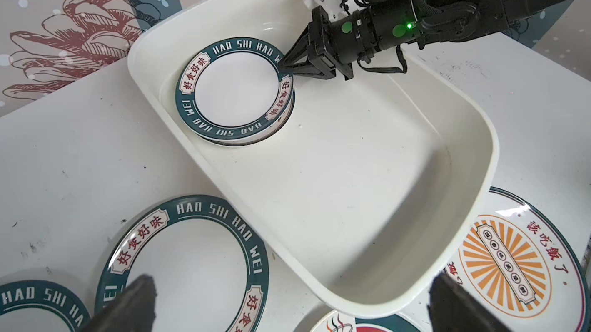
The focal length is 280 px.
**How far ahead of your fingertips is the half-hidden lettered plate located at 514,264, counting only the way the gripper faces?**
180 millimeters

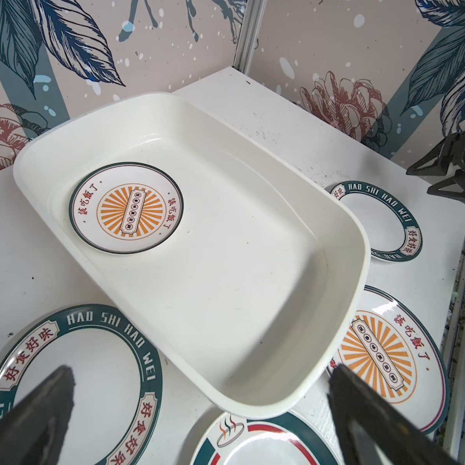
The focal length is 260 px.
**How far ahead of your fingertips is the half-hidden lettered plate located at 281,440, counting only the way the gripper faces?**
101 millimeters

